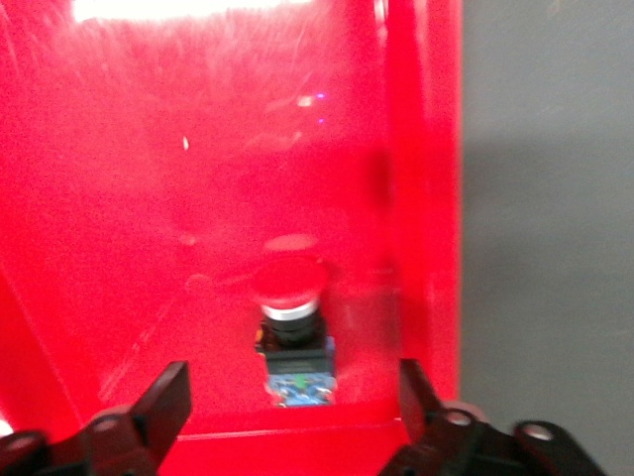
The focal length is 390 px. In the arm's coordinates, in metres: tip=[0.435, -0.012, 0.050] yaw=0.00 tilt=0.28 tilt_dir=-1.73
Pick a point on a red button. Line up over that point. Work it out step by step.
Red button: pixel (293, 287)
Where the gripper would land: (301, 348)
Error right in the image ~ -0.004 m
Error up in the image ~ 0.029 m
Image right, in the arm's axes = (cos(yaw), sin(yaw)) = (cos(0.00), sin(0.00)) = (1.000, 0.000)
Image up, in the arm's axes = (-sin(yaw), cos(yaw)) = (0.000, 1.000)
Move = error right * image right + error up * image up = -0.004 * (1.000, 0.000) + 0.029 * (0.000, 1.000) = (-0.004, 0.029) m
Target = tip + move = (0.435, -0.012) + (-0.004, 0.029) = (0.431, 0.017) m
Length of the move = sqrt((-0.004)**2 + 0.029**2) = 0.029 m
Lined up before moving (within 0.02 m)? 0.029 >= 0.02, so no
